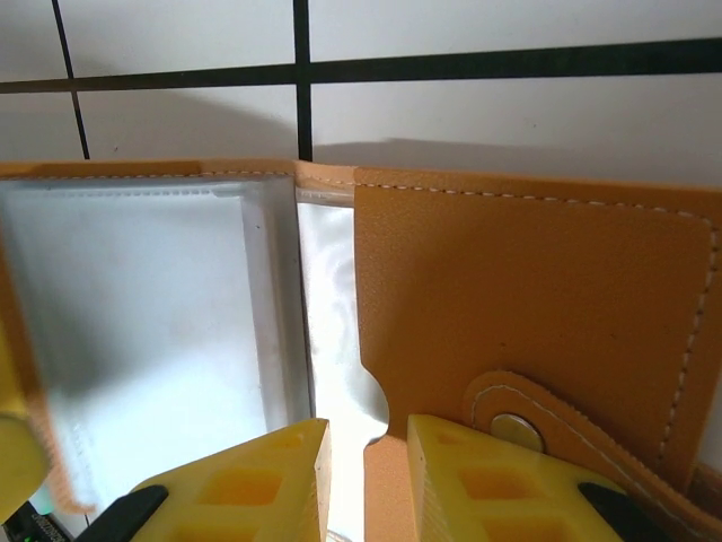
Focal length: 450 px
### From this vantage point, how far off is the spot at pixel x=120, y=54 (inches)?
4.9 in

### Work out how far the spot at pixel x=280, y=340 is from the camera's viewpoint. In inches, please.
3.9 in

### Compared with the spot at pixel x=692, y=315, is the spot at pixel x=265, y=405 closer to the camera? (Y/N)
N

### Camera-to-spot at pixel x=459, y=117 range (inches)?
2.9 in

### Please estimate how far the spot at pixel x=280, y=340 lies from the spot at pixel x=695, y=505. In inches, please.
3.1 in

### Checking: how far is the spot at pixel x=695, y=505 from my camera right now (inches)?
2.6 in

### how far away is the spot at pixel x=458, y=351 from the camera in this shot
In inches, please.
3.1 in

